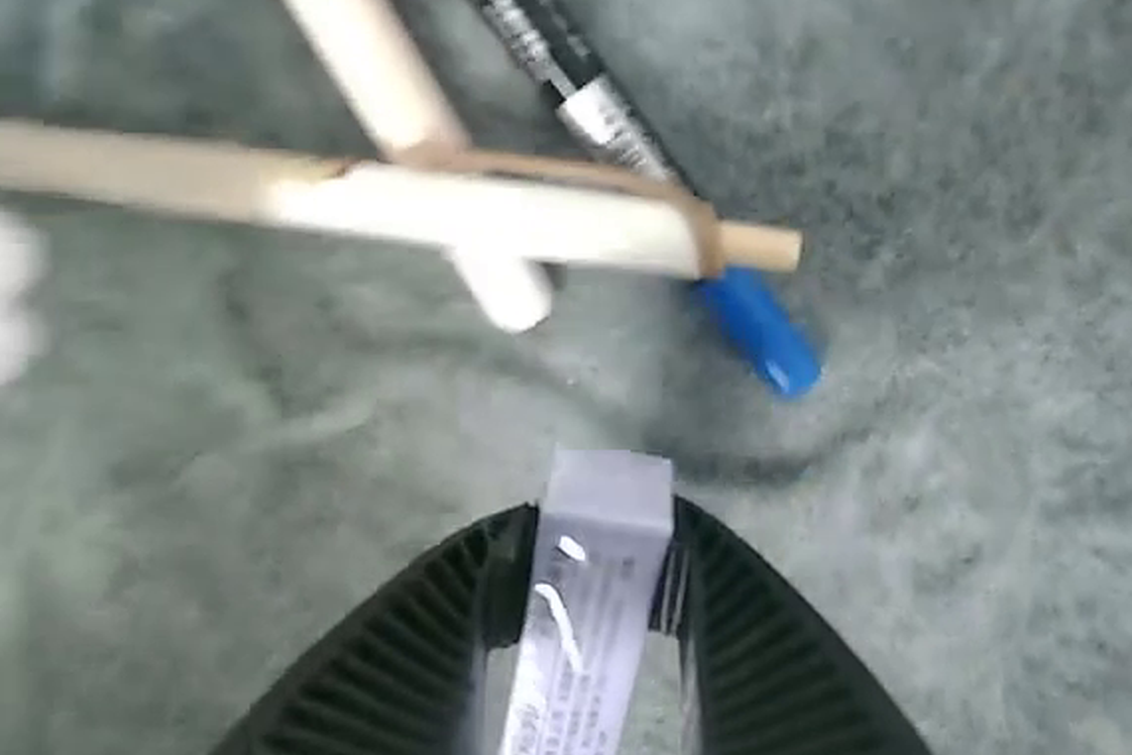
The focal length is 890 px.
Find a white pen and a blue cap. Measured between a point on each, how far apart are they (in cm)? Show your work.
White pen: at (375, 28), depth ≈ 13.4 cm
Blue cap: at (760, 325), depth ≈ 15.0 cm
Offset across the image ≈ 7.3 cm
Depth offset = 15.0 - 13.4 = 1.6 cm
Total distance = √(offset across the image² + depth offset²) = √(7.3² + 1.6²) = 7.5 cm
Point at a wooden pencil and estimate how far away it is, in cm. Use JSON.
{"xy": [195, 169], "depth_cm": 14.0}
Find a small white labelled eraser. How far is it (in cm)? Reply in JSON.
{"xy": [579, 643], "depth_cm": 12.5}
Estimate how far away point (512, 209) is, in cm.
13.9
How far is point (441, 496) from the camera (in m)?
0.174
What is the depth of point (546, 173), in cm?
14.4
